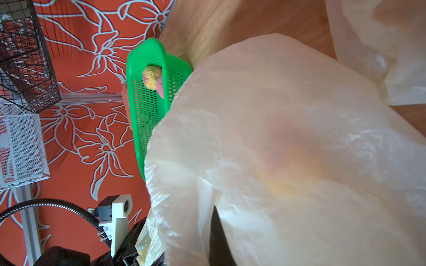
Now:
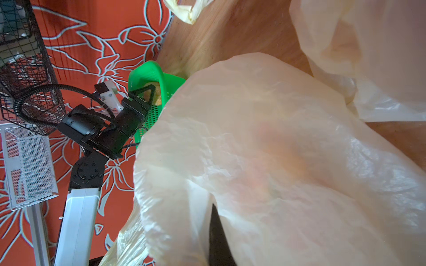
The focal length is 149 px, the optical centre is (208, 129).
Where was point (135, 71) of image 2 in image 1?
[134, 52]
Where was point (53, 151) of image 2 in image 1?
[44, 132]
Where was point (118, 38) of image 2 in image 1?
[117, 13]
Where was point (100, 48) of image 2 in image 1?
[97, 22]
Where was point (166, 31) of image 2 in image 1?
[170, 9]
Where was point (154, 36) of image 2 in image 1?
[157, 14]
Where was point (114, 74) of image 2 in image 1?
[111, 53]
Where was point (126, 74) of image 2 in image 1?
[125, 55]
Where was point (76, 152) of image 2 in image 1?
[69, 135]
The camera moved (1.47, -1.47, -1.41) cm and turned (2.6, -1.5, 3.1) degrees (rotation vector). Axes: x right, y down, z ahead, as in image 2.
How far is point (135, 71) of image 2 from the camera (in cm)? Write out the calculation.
Same point in image 1: (134, 52)
Lens distortion: small, but non-square pixels can throw off triangulation
Estimated depth ~ 40.9 cm
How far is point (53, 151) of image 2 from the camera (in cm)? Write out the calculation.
Same point in image 1: (44, 132)
Lens distortion: small
Corrected for the turn = (44, 132) rotated by (-2.6, 1.5, -3.1) degrees = (52, 147)
Parallax in y = 147 - 151 = -4 px, too small to triangulate
Estimated depth ~ 65.1 cm
